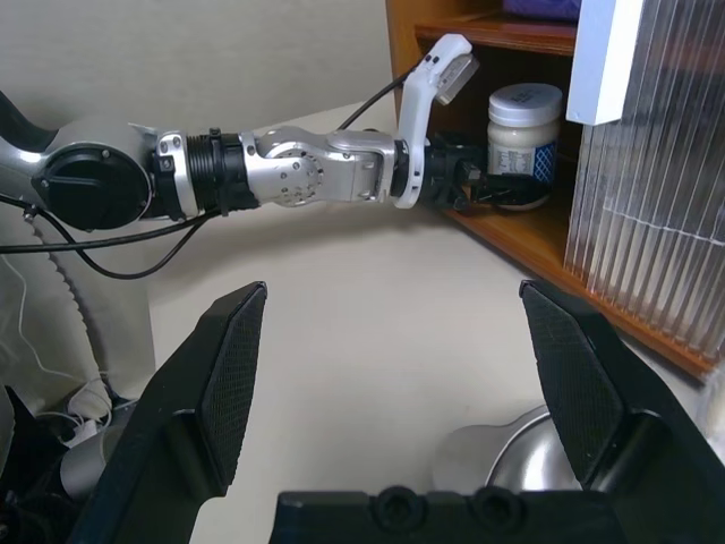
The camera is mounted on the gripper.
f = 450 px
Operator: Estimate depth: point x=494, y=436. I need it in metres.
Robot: Approximately 0.190 metres.
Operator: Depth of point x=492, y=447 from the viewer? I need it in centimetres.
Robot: Approximately 18.6 centimetres.
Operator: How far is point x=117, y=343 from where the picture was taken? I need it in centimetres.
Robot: Approximately 100.8 centimetres.
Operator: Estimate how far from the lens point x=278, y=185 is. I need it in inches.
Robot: Approximately 12.8 inches.
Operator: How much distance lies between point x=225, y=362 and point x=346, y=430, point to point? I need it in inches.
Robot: Approximately 7.3 inches.
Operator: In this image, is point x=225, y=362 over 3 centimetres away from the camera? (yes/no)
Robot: Yes.
